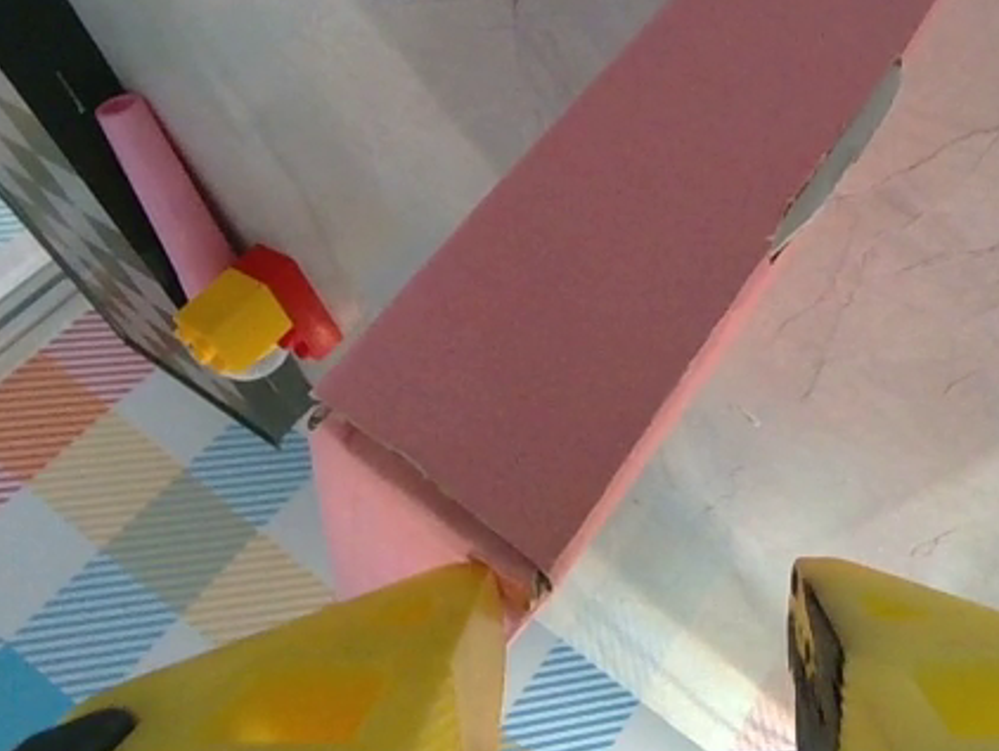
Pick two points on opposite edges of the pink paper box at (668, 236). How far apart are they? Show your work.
Real size ≈ 2.9 cm
Endpoints: (545, 138), (747, 299)
Apparent size = √((747 − 545)² + (299 − 138)²) = 258 px
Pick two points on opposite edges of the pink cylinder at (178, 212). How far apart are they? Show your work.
Real size ≈ 10.5 cm
Endpoints: (118, 95), (212, 278)
Apparent size = √((212 − 118)² + (278 − 95)²) = 206 px
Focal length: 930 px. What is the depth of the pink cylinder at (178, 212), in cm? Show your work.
Distance = focal length × real size / apparent size = 930 × 10.5 / 206 = 47.4 cm
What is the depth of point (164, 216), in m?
0.468
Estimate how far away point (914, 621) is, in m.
0.075
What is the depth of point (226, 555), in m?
0.785
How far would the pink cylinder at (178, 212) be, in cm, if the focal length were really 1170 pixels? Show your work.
Distance = focal length × real size / apparent size = 1170 × 10.5 / 206 = 59.6 cm
